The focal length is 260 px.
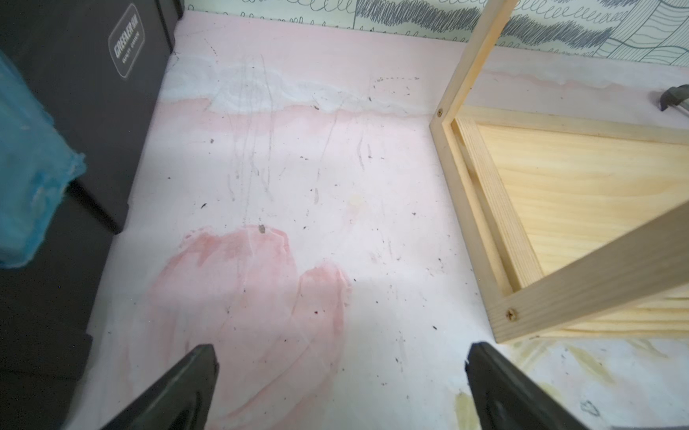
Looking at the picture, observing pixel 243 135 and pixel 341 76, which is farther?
pixel 341 76

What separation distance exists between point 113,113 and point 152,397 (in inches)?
5.73

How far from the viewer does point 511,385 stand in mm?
75

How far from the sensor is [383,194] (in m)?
0.200

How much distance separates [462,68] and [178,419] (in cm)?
24.8

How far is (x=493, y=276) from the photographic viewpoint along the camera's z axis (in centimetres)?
16.2

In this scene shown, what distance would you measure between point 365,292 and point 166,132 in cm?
18.6

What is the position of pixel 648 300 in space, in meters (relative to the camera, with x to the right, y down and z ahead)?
(0.104, 0.027, 0.092)

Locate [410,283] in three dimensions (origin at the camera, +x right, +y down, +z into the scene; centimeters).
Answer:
(4.1, 4.0, 16.8)

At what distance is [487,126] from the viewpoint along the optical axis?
230mm

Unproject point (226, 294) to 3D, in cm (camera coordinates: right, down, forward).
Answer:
(-6.6, 4.1, 14.7)

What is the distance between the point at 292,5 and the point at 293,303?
14.37 inches

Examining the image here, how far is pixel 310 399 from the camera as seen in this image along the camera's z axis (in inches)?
5.06

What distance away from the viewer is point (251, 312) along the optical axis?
0.475 feet

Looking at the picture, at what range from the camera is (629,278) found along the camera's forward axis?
9.4 centimetres

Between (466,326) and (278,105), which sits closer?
(466,326)

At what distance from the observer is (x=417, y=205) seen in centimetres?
20.0

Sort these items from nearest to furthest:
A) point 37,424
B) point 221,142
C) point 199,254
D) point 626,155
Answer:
point 37,424 < point 199,254 < point 221,142 < point 626,155

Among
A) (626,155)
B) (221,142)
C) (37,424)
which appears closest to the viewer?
(37,424)

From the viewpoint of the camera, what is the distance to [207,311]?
142 millimetres

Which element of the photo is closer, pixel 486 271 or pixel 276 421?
pixel 276 421

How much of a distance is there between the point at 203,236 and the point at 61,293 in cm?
6.5

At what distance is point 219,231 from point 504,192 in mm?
196
